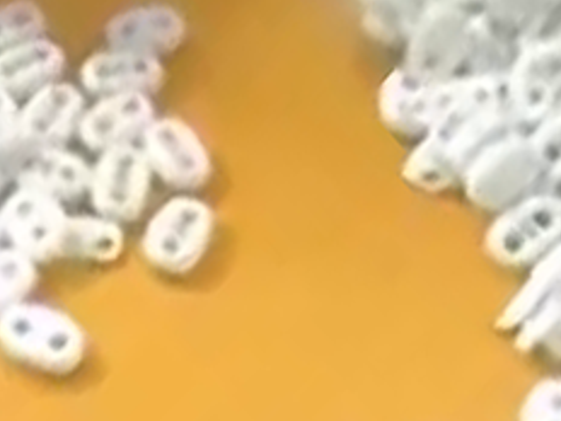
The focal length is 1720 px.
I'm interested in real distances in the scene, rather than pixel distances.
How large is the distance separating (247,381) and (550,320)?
7.9 cm

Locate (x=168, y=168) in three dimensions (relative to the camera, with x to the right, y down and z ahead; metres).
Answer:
(-0.030, -0.011, 0.455)

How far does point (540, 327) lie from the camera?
17.15 inches

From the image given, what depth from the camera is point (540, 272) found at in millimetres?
444

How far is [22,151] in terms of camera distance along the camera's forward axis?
45.3 cm

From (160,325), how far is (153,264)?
18 millimetres

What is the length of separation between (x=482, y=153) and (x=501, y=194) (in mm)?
13

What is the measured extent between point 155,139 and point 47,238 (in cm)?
4.2

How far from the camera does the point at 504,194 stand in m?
0.452

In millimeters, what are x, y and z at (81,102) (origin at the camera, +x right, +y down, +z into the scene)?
(-54, -29, 464)

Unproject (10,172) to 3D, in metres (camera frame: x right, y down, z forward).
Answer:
(-0.071, -0.010, 0.448)

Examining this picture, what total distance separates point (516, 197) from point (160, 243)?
0.308 ft

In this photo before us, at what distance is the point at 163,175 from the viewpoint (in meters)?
0.454

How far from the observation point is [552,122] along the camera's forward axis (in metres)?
0.464

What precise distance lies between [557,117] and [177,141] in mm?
102

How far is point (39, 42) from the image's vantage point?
0.477 m

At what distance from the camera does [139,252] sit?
1.445ft

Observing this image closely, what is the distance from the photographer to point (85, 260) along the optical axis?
17.27 inches
